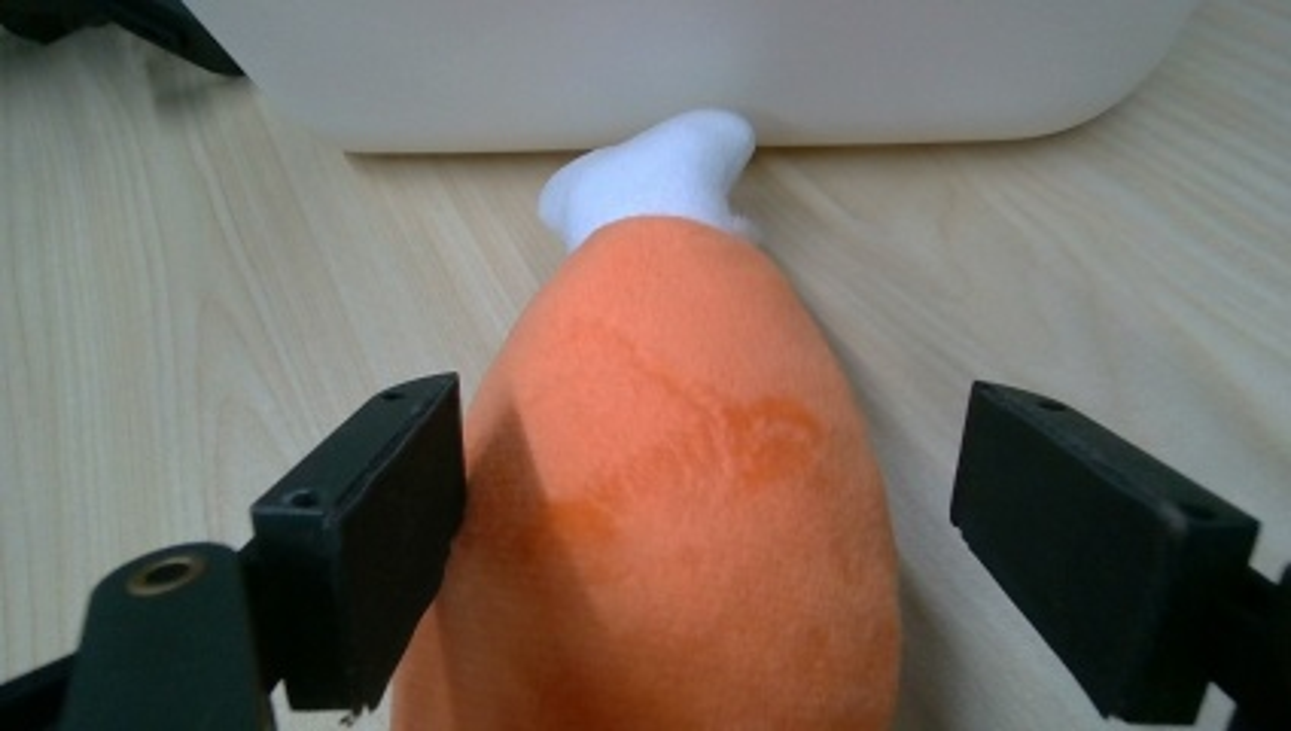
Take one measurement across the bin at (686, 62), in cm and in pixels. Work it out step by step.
Real size ≈ 22.3 cm
Edge pixels: (251, 77), (1143, 77)
Size in pixels = 1143 - 251 = 892 px
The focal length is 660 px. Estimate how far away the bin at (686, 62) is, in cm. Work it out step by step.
Depth = focal length × real size / size in pixels = 660 × 22.3 / 892 = 16.5 cm
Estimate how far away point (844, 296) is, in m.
0.155
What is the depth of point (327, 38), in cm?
16.4
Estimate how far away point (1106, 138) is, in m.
0.162
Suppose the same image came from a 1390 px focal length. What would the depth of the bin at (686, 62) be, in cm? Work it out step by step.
Depth = focal length × real size / size in pixels = 1390 × 22.3 / 892 = 34.8 cm
